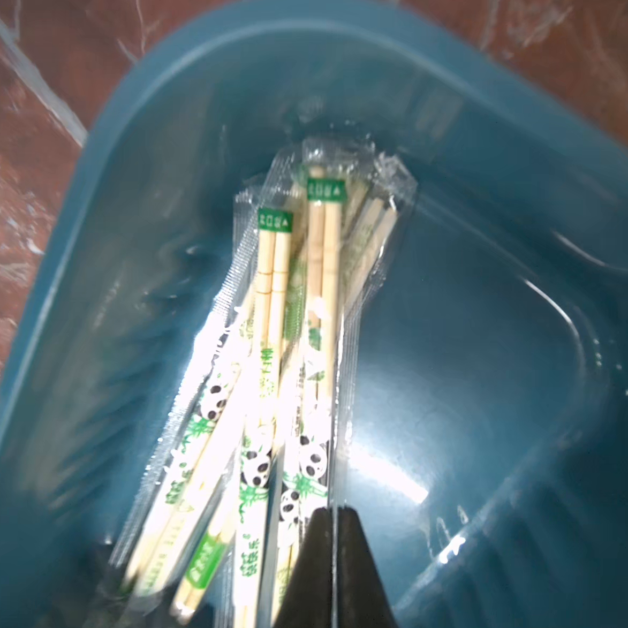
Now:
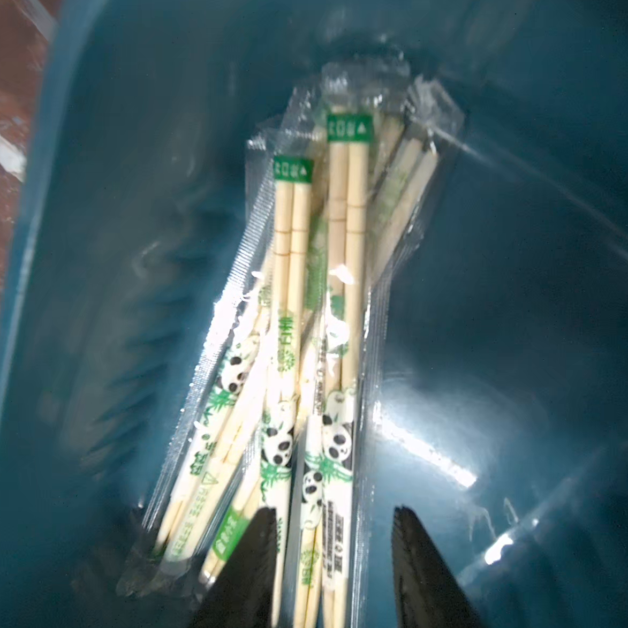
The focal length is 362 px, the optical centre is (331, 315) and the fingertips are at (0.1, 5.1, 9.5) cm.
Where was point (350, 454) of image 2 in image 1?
[326, 471]
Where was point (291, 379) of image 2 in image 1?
[270, 404]
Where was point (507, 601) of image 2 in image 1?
[464, 592]
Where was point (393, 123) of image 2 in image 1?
[360, 185]
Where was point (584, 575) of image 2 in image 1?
[524, 559]
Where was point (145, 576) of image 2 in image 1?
[112, 616]
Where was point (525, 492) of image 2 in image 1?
[474, 493]
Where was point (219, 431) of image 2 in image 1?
[197, 458]
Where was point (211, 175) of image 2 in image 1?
[199, 223]
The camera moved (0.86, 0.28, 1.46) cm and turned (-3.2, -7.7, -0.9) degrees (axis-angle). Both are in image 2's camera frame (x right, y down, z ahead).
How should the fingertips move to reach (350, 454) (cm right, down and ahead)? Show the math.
In image 1: (326, 471)
Lens distortion: small
With the camera's turn undone = (326, 471) rotated by (3.2, 7.7, 0.9) degrees = (372, 449)
Shift in x = 372 - 350 = 22 px
Pixels from centre = 372 - 331 = 41 px
Depth = (focal length × move right - pixels from centre × move ahead) / shift = (362 × 0.86 - 41 × 1.46) / 22 = (311.32 - 59.86) / 22 = 251.46 / 22 = 11.4 cm
Right of the camera ≈ 0.6 cm
Down from the camera ≈ 4.1 cm
From the fingertips = (right, down, depth) - fingertips = (0.6, 4.1, 11.4) - (0.1, 5.1, 9.5) = (0.5, -1.0, 1.9) cm
Between the fingers? no
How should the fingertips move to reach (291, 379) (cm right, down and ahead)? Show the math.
In image 1: (270, 404)
Lens distortion: small
With the camera's turn undone = (270, 404) rotated by (3.2, 7.7, 0.9) degrees = (318, 381)
Shift in x = 318 - 291 = 27 px
Pixels from centre = 318 - 331 = -13 px
Depth = (focal length × move right - pixels from centre × move ahead) / shift = (362 × 0.86 - (-13) × 1.46) / 27 = (311.32 - (-18.98)) / 27 = 330.3 / 27 = 12.2 cm
Right of the camera ≈ -1.4 cm
Down from the camera ≈ 2.0 cm
From the fingertips = (right, down, depth) - fingertips = (-1.4, 2.0, 12.2) - (0.1, 5.1, 9.5) = (-1.5, -3.1, 2.7) cm
Between the fingers? no
